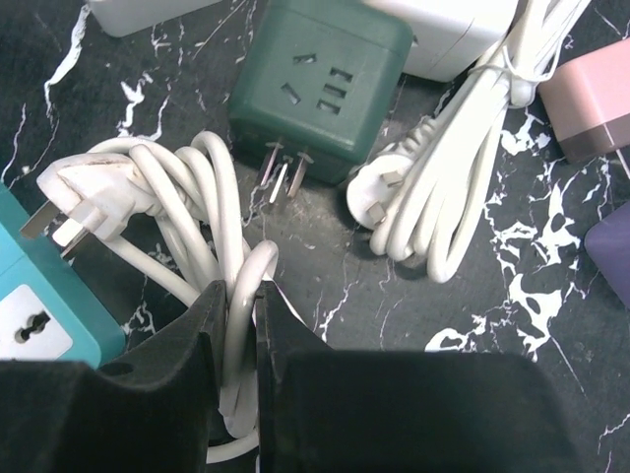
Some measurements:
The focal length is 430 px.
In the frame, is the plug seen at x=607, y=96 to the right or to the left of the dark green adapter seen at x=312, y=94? Right.
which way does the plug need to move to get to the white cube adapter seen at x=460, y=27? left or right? Left.
